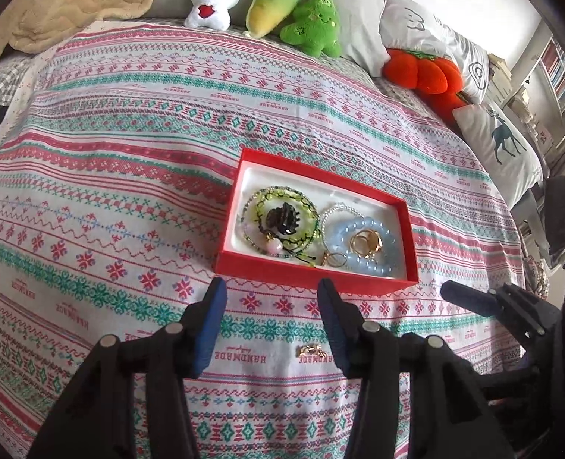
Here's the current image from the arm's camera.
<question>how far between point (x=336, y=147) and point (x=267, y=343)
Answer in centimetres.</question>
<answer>25.1 cm</answer>
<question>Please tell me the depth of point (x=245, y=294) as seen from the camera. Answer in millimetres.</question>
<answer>Roughly 183 mm from the viewpoint.</answer>
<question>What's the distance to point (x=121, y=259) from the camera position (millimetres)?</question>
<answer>Point (x=121, y=259) sits about 145 mm away.</answer>
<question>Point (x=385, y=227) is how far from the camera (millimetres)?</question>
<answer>About 212 mm from the camera.</answer>
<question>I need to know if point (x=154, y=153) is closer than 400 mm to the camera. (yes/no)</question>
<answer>Yes</answer>
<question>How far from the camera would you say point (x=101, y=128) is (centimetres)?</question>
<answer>Around 18.4 cm.</answer>
